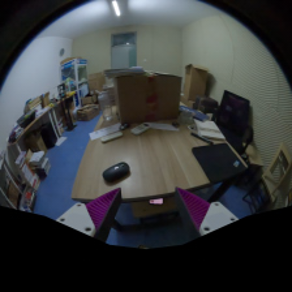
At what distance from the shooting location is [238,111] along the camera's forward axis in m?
1.089

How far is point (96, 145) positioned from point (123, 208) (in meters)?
0.730

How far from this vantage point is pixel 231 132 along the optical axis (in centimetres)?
120.7

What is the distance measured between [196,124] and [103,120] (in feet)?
2.113

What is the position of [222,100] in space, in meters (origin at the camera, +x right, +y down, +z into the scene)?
(1.058, -0.621, 1.232)

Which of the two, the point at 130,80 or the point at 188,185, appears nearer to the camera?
the point at 188,185

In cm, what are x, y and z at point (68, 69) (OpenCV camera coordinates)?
(-228.3, -222.8, 211.7)

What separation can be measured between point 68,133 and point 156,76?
7.724 ft

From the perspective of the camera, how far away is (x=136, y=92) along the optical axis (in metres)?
0.598

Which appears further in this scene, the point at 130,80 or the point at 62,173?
the point at 62,173

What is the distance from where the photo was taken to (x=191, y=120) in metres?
0.715

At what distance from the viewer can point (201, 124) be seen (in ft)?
2.267

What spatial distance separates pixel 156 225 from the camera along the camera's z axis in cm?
82.5

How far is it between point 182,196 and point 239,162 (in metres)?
0.514

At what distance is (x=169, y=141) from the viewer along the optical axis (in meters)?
0.562

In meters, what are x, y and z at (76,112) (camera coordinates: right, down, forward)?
(-1.844, -0.868, 2.505)

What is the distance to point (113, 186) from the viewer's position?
35.5 cm

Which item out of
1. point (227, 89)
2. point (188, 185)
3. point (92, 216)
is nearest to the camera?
point (92, 216)

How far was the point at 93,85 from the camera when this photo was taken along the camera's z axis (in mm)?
2714

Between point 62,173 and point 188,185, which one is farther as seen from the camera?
point 62,173

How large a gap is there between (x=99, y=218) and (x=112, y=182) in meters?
0.308

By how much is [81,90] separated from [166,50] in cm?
298.8

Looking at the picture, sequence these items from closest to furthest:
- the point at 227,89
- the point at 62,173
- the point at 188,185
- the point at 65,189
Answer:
the point at 188,185 < the point at 65,189 < the point at 62,173 < the point at 227,89
